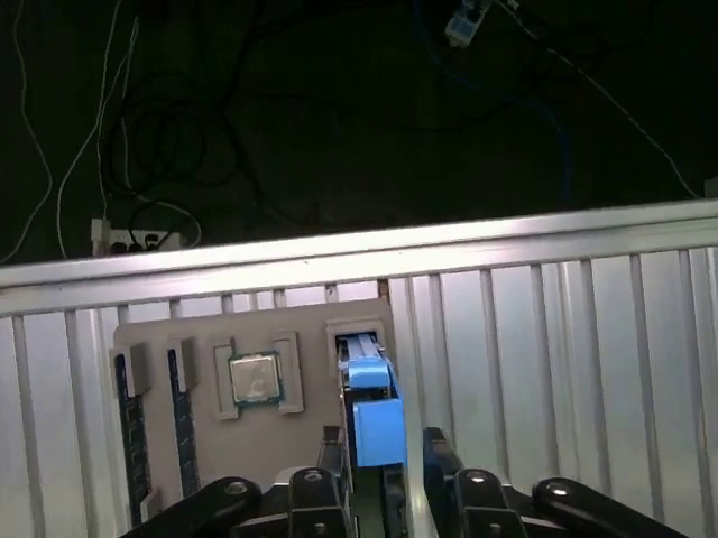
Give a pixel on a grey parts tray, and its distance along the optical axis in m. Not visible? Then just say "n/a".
(304, 323), 0.33 meters
